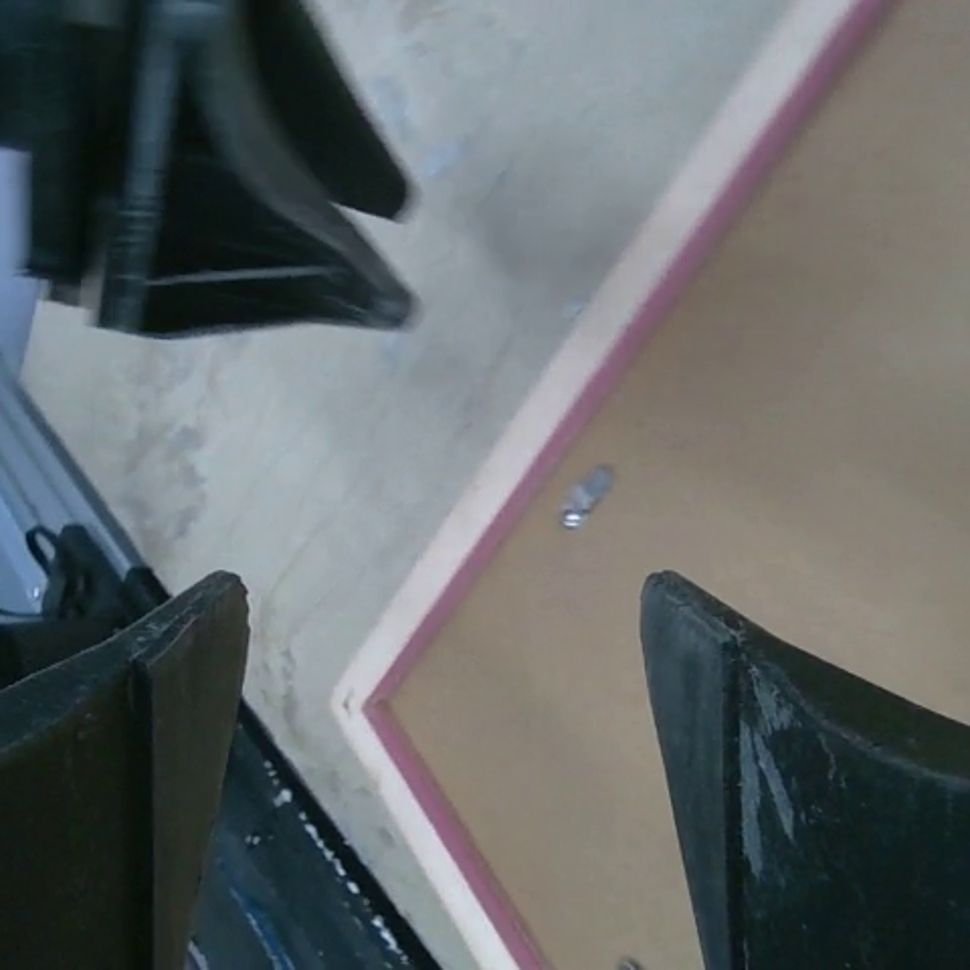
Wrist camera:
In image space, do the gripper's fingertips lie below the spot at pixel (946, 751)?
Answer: no
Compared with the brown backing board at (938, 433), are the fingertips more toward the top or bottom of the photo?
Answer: bottom
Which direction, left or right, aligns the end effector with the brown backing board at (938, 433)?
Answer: right
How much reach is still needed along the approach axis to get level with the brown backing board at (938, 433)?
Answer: 57 mm
